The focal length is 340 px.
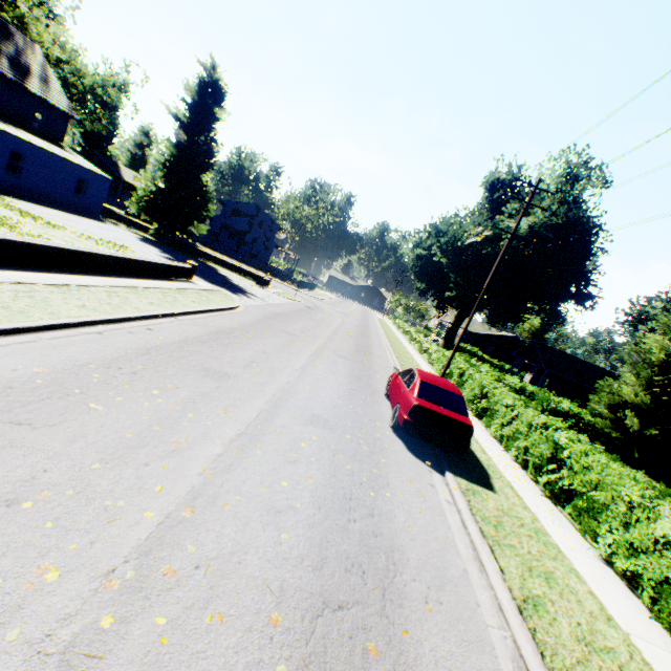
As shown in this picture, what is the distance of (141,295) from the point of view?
1116cm

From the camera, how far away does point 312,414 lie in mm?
7945

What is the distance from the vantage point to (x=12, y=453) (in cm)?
363

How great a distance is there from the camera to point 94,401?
506 cm

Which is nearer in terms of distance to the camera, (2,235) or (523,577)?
(523,577)

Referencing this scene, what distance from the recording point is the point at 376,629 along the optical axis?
3.45m

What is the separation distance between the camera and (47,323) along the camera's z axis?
21.5 feet

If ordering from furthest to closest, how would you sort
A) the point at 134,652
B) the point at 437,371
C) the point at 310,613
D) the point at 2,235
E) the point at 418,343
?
the point at 418,343, the point at 437,371, the point at 2,235, the point at 310,613, the point at 134,652

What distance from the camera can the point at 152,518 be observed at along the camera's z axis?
3584mm

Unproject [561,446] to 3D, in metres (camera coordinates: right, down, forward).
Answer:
(6.39, 3.13, 9.49)

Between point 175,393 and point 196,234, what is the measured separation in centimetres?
2918

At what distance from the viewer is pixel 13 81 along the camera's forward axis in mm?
23406

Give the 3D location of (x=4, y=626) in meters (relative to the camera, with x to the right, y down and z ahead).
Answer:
(-2.29, 2.01, 2.32)

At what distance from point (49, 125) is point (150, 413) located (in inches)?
1376

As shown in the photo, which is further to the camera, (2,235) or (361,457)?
(2,235)

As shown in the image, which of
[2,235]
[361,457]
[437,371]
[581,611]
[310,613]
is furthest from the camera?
[437,371]

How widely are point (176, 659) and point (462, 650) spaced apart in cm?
297

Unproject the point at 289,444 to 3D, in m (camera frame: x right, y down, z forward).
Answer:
(-0.85, 2.01, 6.23)

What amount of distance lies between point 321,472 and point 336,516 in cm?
99

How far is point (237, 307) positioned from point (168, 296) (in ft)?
13.6

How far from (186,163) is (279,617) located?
32560mm

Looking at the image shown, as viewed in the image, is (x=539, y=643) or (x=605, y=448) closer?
(x=539, y=643)

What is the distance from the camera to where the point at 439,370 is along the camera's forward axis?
22.2 meters
